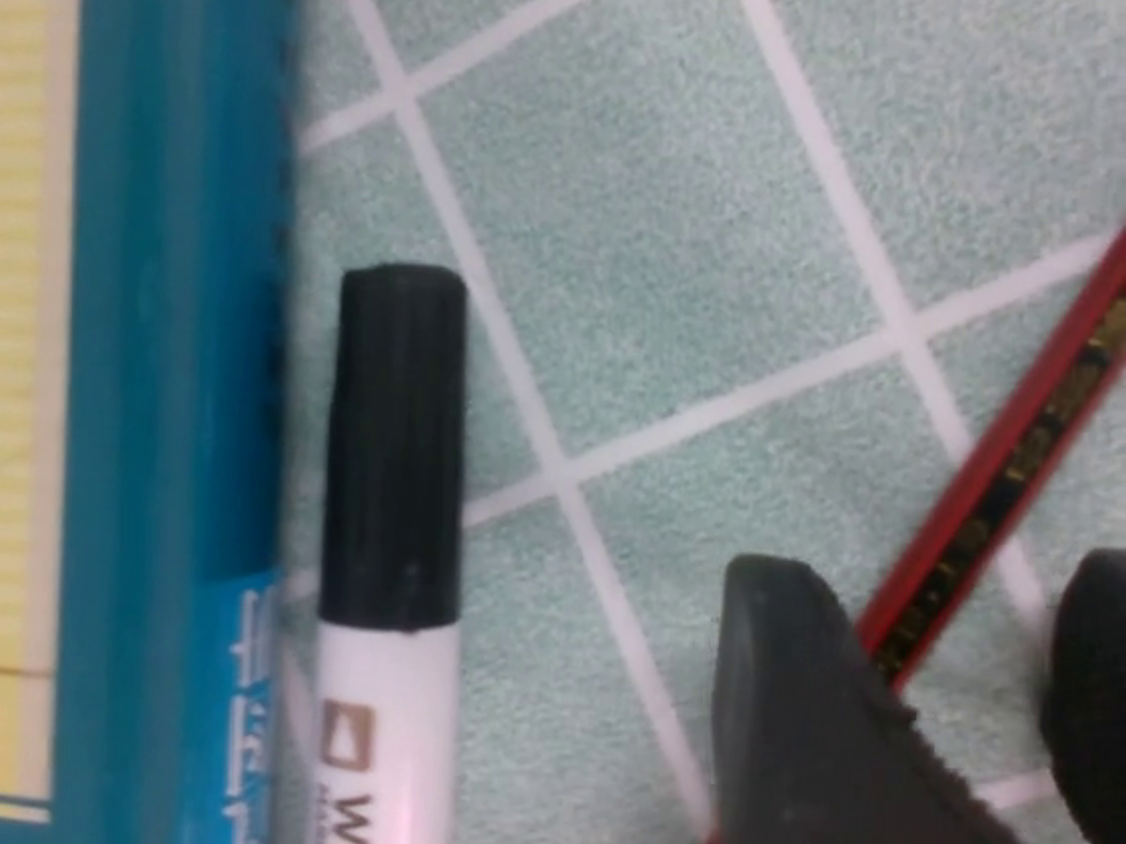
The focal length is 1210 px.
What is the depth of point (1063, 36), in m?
0.12
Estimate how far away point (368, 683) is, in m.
0.13
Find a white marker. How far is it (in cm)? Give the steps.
Location: (390, 587)
Edges: (322, 562), (460, 565)
Size in the image = √((460 − 322)² + (565 − 562)²) = 138 px
Physical size ≈ 1.5 cm
Distance from the camera = focal length × physical size / size in the image = 1210 × 1.5 / 138 = 13.2 cm
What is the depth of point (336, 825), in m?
0.13
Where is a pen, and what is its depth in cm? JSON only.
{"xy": [997, 485], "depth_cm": 12.6}
